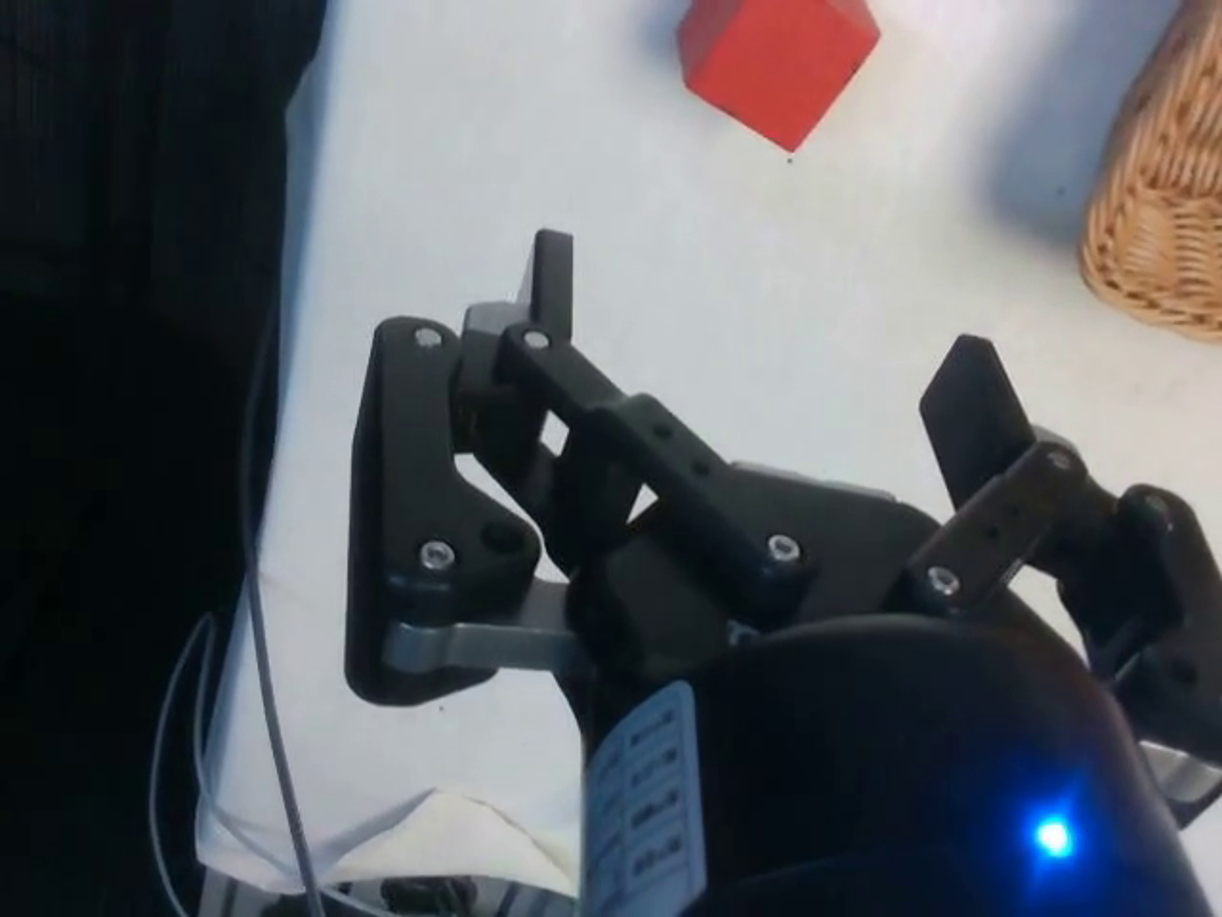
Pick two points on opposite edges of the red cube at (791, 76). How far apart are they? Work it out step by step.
Real span: about 5.8 cm
Opposite edges: (682, 76), (852, 76)
Span in pixels = 852 - 682 = 170 px
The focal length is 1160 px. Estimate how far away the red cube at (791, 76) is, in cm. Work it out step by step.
Depth = focal length * real span / span in pixels = 1160 * 5.8 / 170 = 39.6 cm
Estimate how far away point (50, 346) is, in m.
1.413
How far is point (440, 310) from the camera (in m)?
0.523
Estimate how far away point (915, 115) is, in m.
0.465
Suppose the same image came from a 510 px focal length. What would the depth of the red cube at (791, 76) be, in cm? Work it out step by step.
Depth = focal length * real span / span in pixels = 510 * 5.8 / 170 = 17.4 cm
